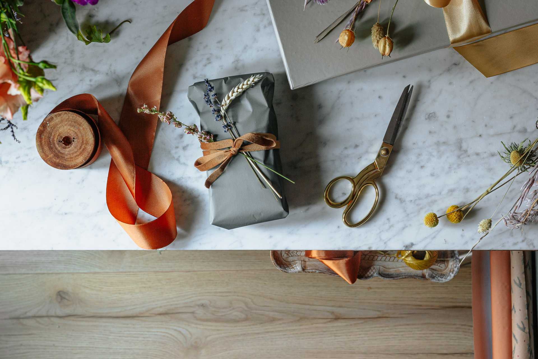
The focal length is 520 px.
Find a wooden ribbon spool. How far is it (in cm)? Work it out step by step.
Location: (68, 140)
Edges: (35, 138), (101, 142)
Apparent span = √((101 − 35)² + (142 − 138)²) = 66 px
Actual span ≈ 9.3 cm
Depth = focal length × actual span ÷ apparent span = 520 × 9.3 ÷ 66 = 73.3 cm
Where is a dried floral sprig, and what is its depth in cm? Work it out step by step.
Location: (229, 126)
Edges: (207, 79), (279, 197)
Apparent span = √((279 − 207)² + (197 − 79)²) = 138 px
Actual span ≈ 18.4 cm
Depth = focal length × actual span ÷ apparent span = 520 × 18.4 ÷ 138 = 69.3 cm
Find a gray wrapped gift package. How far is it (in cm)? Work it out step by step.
Location: (238, 174)
Edges: (236, 76), (249, 224)
Apparent span = √((249 − 236)² + (224 − 76)²) = 149 px
Actual span ≈ 19.8 cm
Depth = focal length × actual span ÷ apparent span = 520 × 19.8 ÷ 149 = 69.1 cm
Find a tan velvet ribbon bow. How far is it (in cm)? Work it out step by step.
Location: (231, 151)
Edges: (195, 167), (274, 135)
Apparent span = √((274 − 195)² + (167 − 135)²) = 85 px
Actual span ≈ 11.3 cm
Depth = focal length × actual span ÷ apparent span = 520 × 11.3 ÷ 85 = 69.1 cm
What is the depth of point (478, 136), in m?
0.74
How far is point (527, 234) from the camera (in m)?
0.73
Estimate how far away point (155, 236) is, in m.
0.73
